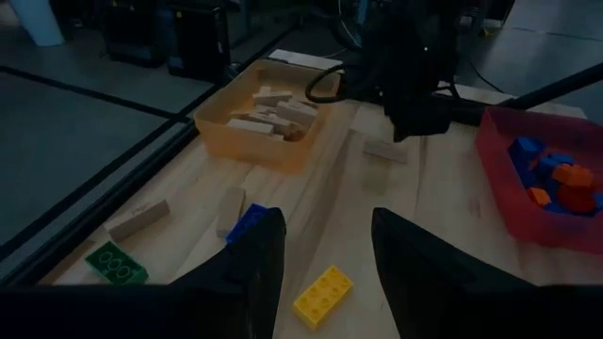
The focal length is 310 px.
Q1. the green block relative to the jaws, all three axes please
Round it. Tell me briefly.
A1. About 0.23 m to the left, 0.15 m down and 0.18 m forward.

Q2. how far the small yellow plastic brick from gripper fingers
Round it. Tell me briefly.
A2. It measures 0.24 m.

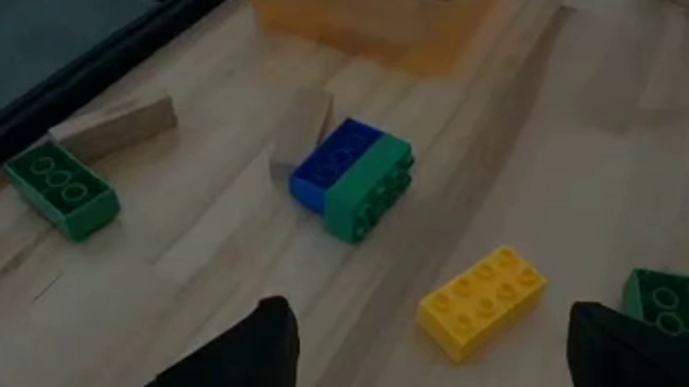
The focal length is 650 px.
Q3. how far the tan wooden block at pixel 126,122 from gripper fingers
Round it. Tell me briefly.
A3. It measures 0.35 m.

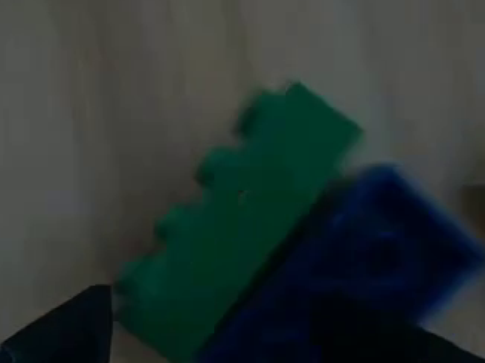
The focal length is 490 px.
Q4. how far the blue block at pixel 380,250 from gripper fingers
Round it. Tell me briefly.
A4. It measures 0.04 m.

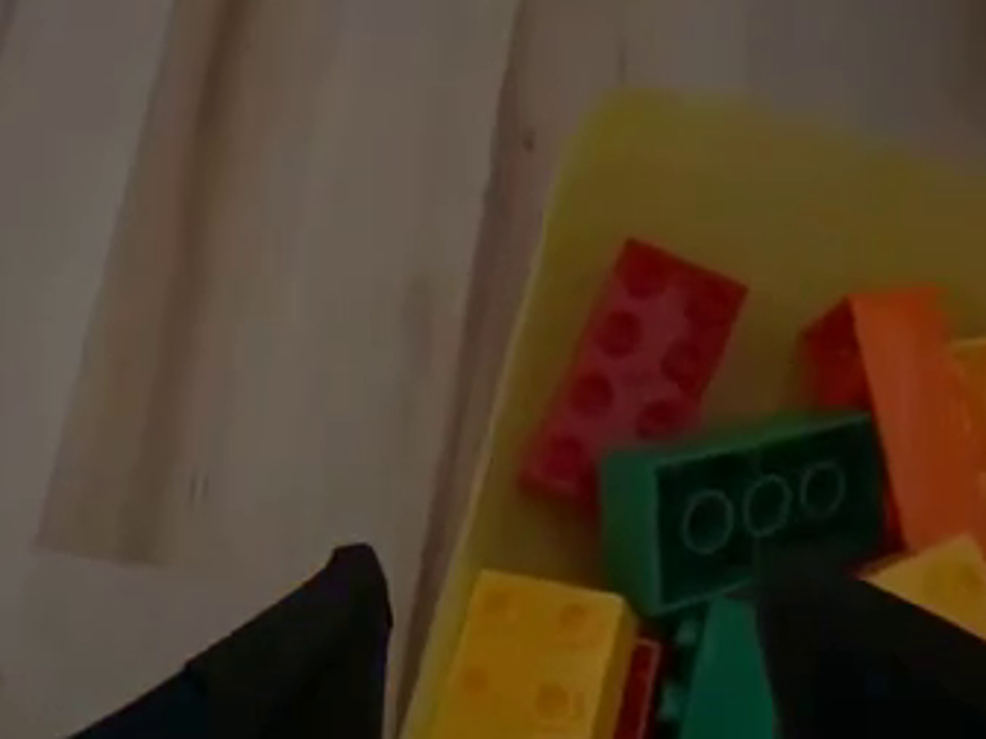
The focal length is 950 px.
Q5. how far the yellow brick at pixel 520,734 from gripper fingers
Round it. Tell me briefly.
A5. It measures 0.08 m.

